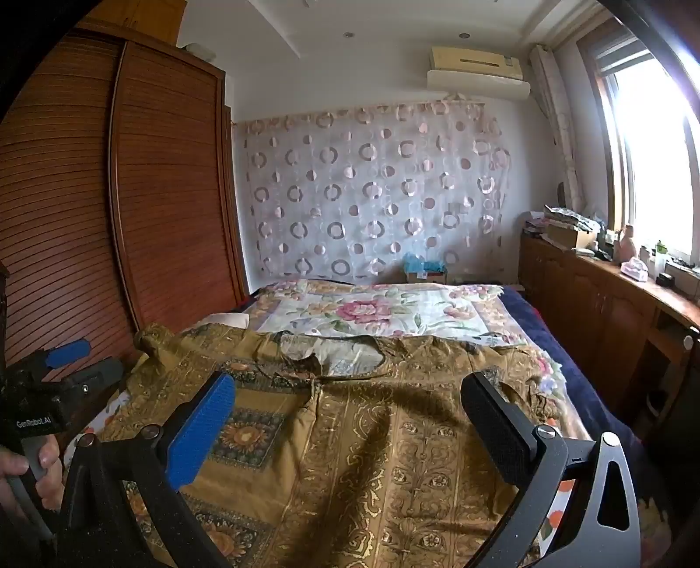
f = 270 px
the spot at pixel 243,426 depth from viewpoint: 1.0 feet
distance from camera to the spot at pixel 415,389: 1.1 feet
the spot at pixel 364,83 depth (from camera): 5.5 feet
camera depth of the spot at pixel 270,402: 1.2 feet
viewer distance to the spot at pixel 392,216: 6.7 feet
